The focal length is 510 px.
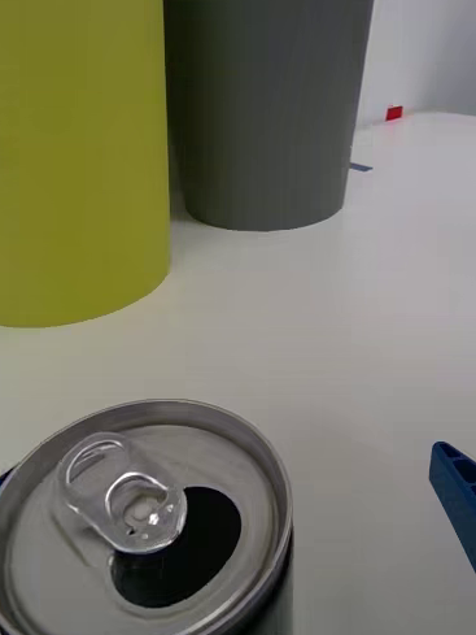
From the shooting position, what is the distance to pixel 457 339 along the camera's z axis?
0.962 feet

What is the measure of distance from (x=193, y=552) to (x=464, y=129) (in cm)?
76.6

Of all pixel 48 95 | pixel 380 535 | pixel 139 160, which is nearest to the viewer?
pixel 380 535

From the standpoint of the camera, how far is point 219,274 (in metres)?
0.385

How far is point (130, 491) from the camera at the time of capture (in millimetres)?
92

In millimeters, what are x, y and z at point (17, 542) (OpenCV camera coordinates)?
(-37, 38, 86)

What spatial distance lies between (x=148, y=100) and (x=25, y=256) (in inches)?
4.67

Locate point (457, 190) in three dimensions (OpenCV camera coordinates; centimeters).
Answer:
(21.9, -12.7, 50.4)

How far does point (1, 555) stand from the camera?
3.28 inches

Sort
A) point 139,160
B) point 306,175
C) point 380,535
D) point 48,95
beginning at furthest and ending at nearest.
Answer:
point 306,175
point 139,160
point 48,95
point 380,535

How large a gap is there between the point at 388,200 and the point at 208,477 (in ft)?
1.471

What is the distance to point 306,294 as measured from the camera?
35.2cm

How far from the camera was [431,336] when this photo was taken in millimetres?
298

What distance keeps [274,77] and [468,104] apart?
0.659 meters

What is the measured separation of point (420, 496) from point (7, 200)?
0.258 meters

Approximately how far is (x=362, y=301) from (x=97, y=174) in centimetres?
18.4

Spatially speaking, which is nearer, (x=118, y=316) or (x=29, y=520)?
(x=29, y=520)

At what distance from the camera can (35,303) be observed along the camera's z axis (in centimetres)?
32.7

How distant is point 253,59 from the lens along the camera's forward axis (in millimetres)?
365

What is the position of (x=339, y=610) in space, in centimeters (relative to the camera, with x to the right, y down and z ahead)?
(3.3, 9.6, 16.6)

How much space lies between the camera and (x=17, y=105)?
25.7cm

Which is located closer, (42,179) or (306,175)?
(42,179)

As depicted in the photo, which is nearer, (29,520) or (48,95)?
(29,520)
